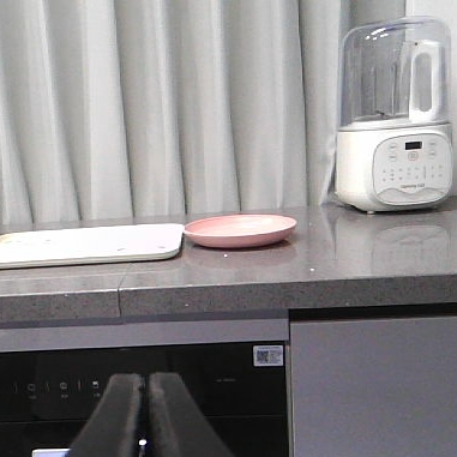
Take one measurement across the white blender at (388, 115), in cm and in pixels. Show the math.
True size ≈ 21.7 cm
Opposite edges: (340, 115), (448, 115)
Size in pixels = 448 - 340 = 108 px
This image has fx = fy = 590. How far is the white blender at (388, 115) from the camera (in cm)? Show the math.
Depth = focal length × true size / size in pixels = 590 × 21.7 / 108 = 118.5 cm
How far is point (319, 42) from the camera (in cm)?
131.6
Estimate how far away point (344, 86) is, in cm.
129.0
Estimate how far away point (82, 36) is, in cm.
135.2
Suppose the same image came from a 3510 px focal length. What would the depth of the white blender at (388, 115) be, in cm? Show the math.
Depth = focal length × true size / size in pixels = 3510 × 21.7 / 108 = 705.2 cm
